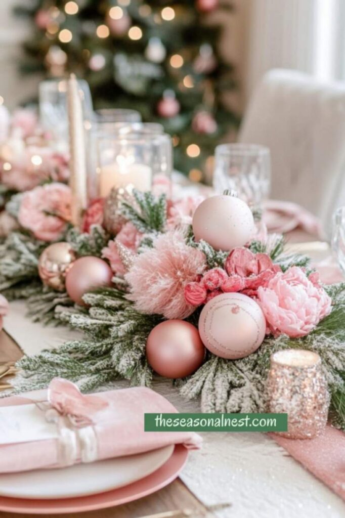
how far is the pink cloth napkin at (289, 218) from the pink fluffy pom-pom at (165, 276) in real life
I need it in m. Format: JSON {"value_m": 0.615}
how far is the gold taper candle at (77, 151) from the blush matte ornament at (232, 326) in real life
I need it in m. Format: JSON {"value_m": 0.531}
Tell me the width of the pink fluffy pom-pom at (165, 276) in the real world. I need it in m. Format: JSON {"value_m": 0.100}
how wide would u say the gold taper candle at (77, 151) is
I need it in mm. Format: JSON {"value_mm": 21}
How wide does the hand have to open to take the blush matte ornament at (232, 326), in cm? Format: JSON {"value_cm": 7.3}
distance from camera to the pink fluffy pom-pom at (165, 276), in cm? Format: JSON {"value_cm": 130.4}
